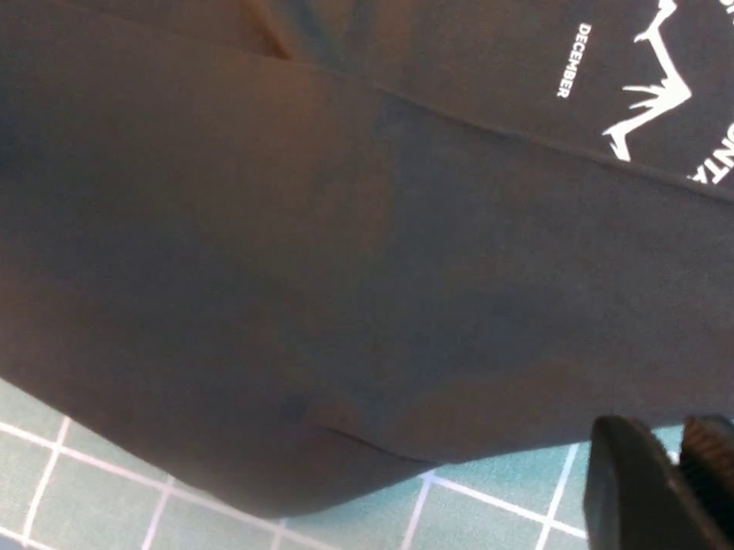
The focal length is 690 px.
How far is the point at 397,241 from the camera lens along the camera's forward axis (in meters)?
0.278

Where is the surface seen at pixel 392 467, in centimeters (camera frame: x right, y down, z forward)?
(1.0, 7.7, 27.4)

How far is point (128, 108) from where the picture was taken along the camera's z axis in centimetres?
29.5

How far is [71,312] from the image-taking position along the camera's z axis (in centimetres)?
29.8

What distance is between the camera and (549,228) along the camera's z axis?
0.269 m

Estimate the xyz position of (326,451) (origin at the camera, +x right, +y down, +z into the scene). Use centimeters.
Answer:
(-1.6, 7.1, 27.8)

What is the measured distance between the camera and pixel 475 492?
0.270 metres

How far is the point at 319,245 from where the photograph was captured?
11.12 inches

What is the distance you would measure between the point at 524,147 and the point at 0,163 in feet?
0.718

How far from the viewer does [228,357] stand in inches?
11.31

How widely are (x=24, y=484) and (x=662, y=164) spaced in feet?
0.946

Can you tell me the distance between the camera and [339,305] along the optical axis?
0.923 feet

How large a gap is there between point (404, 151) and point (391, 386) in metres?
0.094

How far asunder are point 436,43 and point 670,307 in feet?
0.455

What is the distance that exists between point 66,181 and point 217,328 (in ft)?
0.292

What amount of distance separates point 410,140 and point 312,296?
0.245 ft

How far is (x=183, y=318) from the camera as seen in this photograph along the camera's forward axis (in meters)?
0.291

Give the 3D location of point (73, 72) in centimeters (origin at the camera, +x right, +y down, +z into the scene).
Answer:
(-12.2, -8.4, 30.0)
